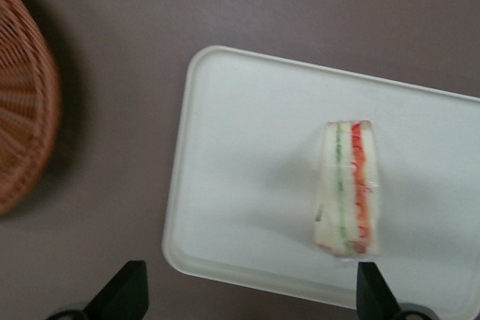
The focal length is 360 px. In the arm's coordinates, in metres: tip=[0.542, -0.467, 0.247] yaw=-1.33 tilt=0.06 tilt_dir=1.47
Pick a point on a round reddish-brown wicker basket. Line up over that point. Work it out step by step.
Round reddish-brown wicker basket: at (23, 96)
Going straight down, the gripper lands at: (281, 166)
Gap right in the image: about -0.285 m
Gap up in the image: about 0.083 m
Image right, in the arm's axes = (cos(yaw), sin(yaw)) = (cos(-1.33), sin(-1.33)) = (0.238, -0.971)
Image up, in the arm's axes = (-sin(yaw), cos(yaw)) = (0.971, 0.238)
Move = gap right * image right + gap up * image up = -0.285 * (0.238, -0.971) + 0.083 * (0.971, 0.238) = (0.013, 0.296) m
New position = tip + move = (0.542, -0.467) + (0.013, 0.296) = (0.555, -0.171) m
Length of the move = sqrt(0.013^2 + 0.296^2) = 0.296 m
Lined up to begin with (within 0.02 m)? 0.296 >= 0.02, so no
